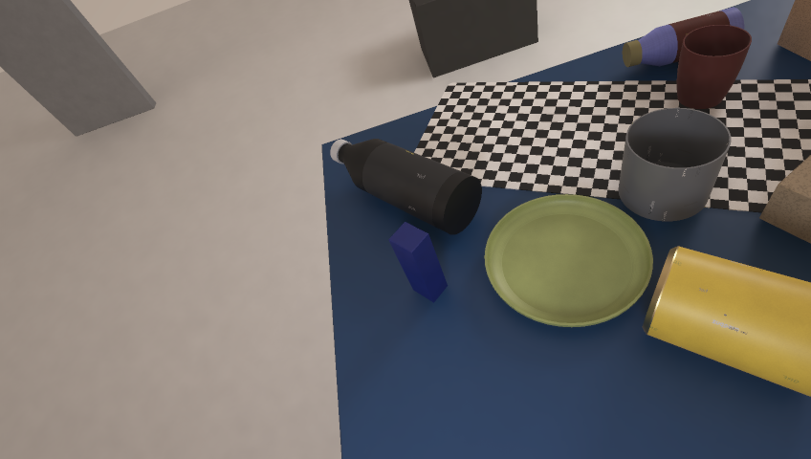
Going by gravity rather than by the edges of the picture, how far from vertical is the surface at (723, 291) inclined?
78°
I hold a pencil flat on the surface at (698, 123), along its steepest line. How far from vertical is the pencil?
0°
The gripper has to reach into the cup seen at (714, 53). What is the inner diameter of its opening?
5.8 cm
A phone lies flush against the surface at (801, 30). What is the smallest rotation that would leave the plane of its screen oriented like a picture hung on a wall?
0°
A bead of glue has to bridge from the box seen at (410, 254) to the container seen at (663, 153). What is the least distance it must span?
20.0 cm
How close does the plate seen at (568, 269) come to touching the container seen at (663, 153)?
1.7 cm
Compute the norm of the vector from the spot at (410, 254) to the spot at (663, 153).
29.6 cm
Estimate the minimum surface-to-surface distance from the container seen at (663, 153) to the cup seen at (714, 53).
8.6 cm
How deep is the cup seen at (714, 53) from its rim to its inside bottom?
6.8 cm
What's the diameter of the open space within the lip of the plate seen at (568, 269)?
14.5 cm
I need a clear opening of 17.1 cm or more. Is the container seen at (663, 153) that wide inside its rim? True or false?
False
